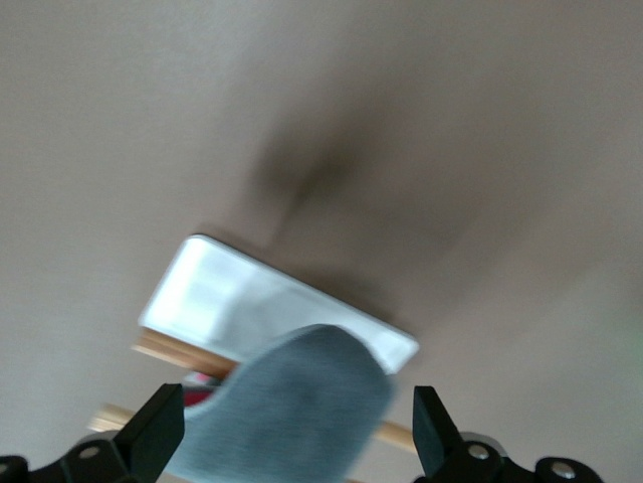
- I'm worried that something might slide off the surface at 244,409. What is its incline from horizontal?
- 38 degrees.
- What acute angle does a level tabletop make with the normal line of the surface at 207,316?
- 88 degrees.
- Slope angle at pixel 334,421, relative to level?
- 24 degrees.
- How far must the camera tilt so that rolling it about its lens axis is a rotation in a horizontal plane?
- 28 degrees.
